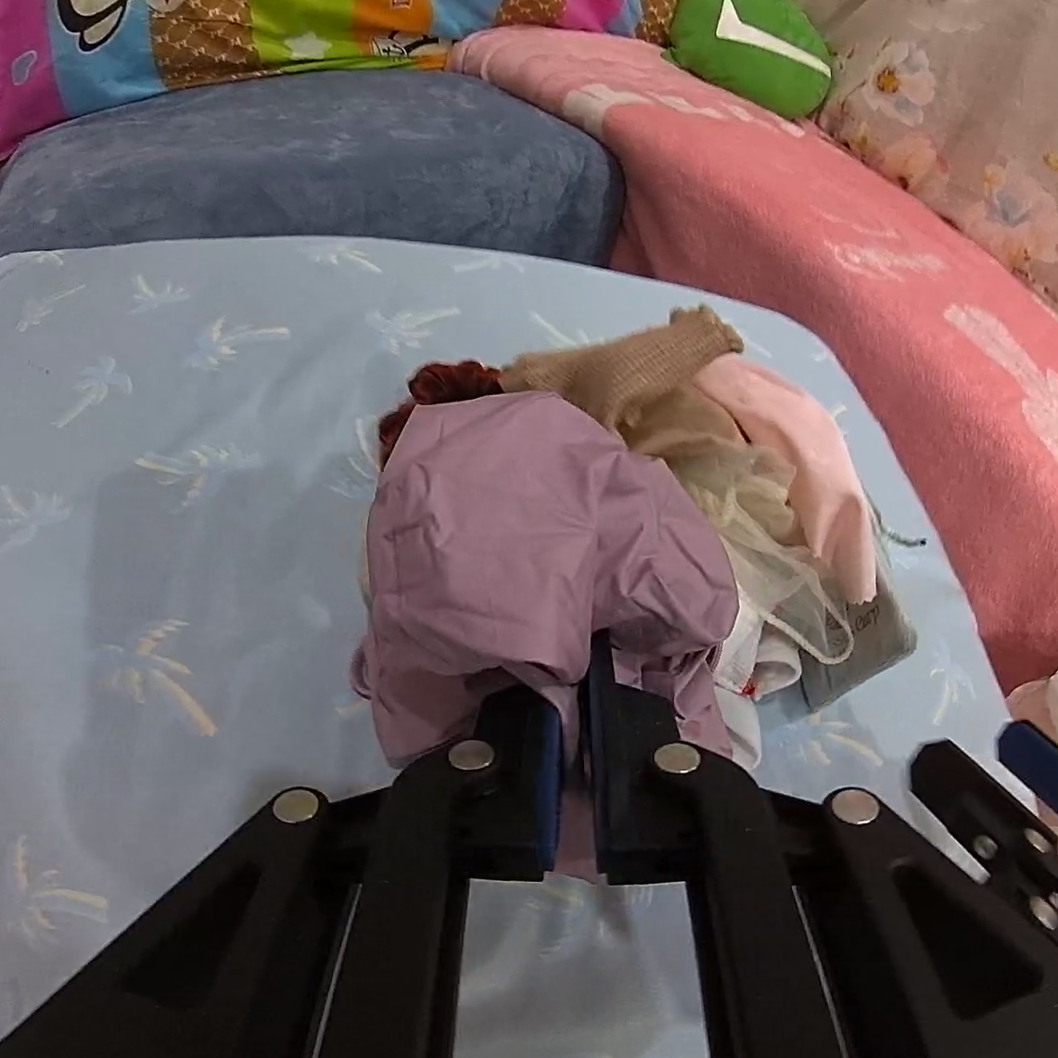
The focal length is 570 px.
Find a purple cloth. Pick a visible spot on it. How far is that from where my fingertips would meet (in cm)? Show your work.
Where the fingertips would meet: at (581, 647), depth ≈ 13.1 cm
Purple cloth: at (520, 531), depth ≈ 10.4 cm
Ahead = object depth − fingertip depth = 10.4 − 13.1 = -2.7 cm
Right of the fingertips ≈ -1.1 cm
Down from the fingertips ≈ -2.9 cm
Total distance = √(ahead² + right² + down²) = √((-2.7)² + (-1.1)² + (-2.9)²) = 4.1 cm
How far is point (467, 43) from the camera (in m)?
0.68
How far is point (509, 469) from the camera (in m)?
0.11
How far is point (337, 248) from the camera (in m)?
0.31
